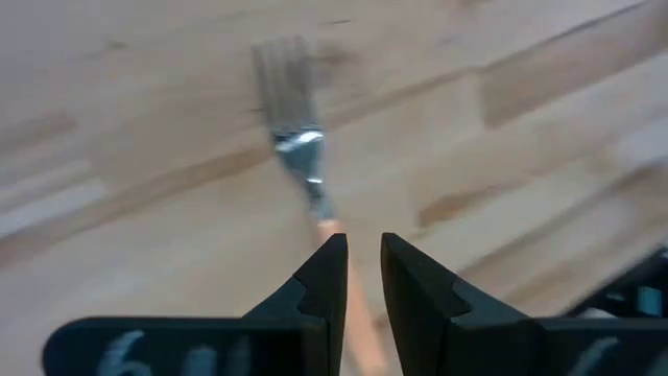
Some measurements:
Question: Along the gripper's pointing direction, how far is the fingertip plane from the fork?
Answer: 8 cm

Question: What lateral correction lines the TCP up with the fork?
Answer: 4 cm to the left

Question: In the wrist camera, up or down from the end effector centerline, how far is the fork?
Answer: 6 cm up

